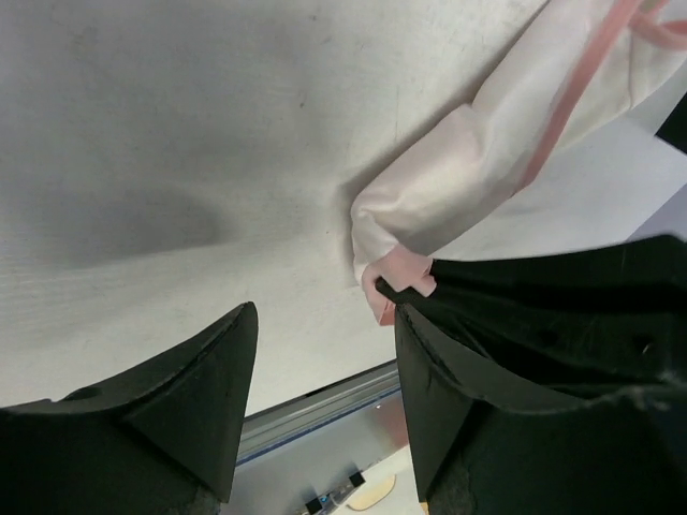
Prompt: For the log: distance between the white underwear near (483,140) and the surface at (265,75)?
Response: 10.2 centimetres

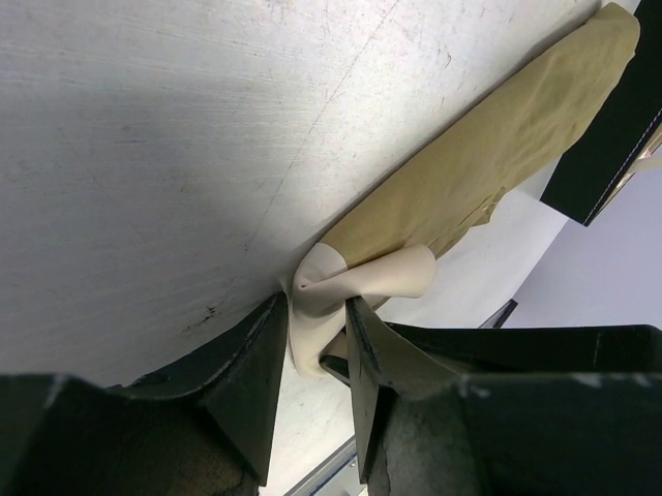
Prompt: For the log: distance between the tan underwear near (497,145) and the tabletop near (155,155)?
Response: 14.8 centimetres

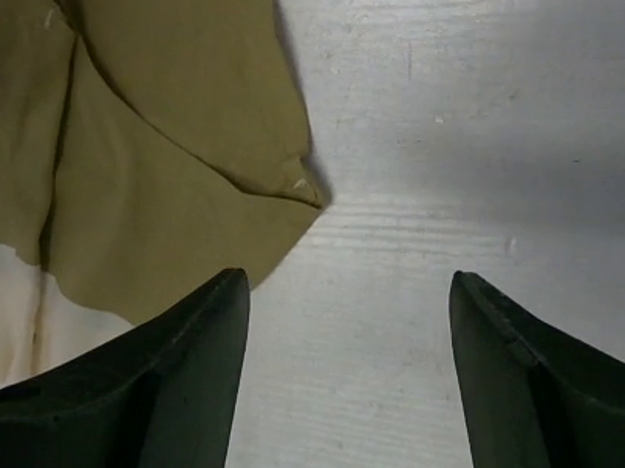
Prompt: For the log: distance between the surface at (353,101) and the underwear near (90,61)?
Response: 10.5 centimetres

